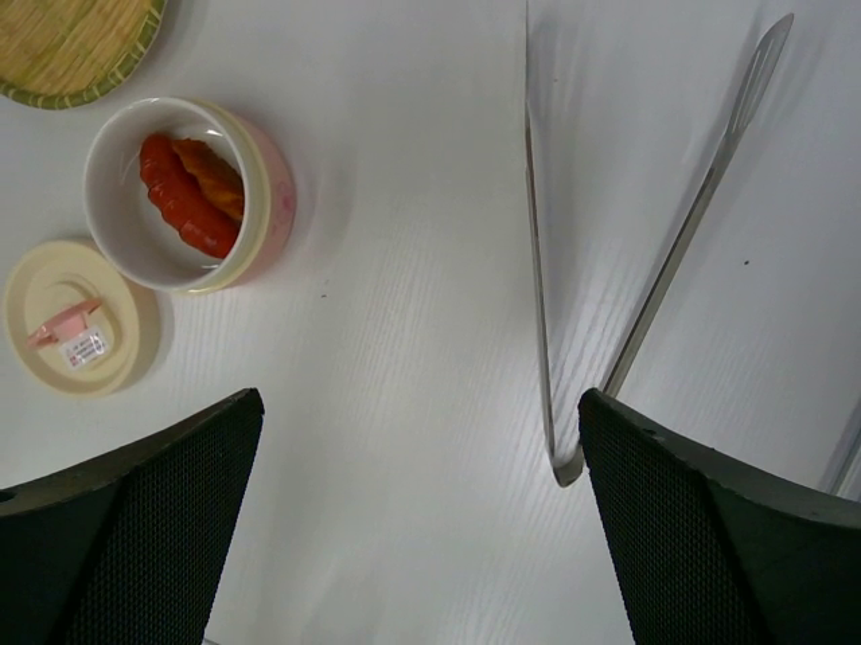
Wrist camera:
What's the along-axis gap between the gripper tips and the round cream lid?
Still 15.7 cm.

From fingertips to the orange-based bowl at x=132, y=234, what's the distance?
Roughly 26.8 cm.

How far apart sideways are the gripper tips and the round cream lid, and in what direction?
I'd say 24.0 cm to the left.

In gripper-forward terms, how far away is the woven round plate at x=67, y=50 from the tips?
It's 27.9 cm.

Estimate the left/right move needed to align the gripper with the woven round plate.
It's 23.3 cm to the left.

